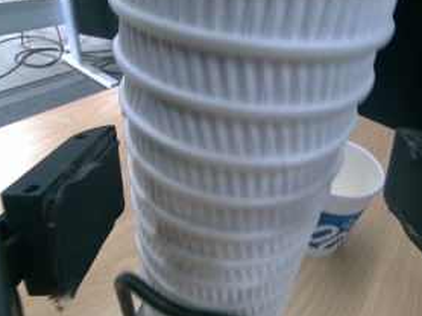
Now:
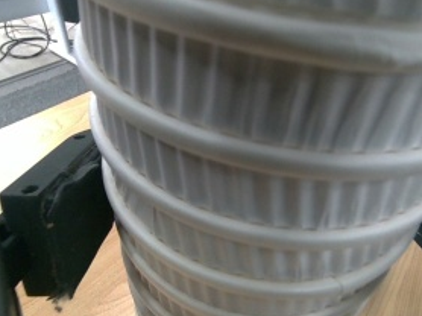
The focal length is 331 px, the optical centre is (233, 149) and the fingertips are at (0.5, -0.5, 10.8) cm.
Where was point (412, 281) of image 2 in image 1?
[397, 269]
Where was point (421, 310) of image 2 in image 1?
[403, 295]
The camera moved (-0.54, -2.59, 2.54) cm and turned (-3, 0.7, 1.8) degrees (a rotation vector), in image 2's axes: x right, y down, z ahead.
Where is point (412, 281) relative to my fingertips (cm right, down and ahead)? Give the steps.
Match in image 1: (397, 269)
Lens distortion: small
With the camera's turn undone = (397, 269) rotated by (3, -0.7, -1.8) degrees = (393, 244)
Disparity in y = 244 - 281 = -37 px
Pixels from centre = 244 - 149 = 95 px
Depth = (focal length × move down - pixels from centre × move ahead) / disparity = (331 × (-2.59) - 95 × 2.54) / (-37) = (-857.29 - 241.3) / (-37) = -1098.59 / (-37) = 29.7 cm
Right of the camera ≈ 16.2 cm
Down from the camera ≈ 12.0 cm
Offset = (right, down, depth) - fingertips = (16.2, 12.0, 29.7) - (0.5, -0.5, 10.8) = (15.7, 12.5, 18.9) cm
Between the fingers? no
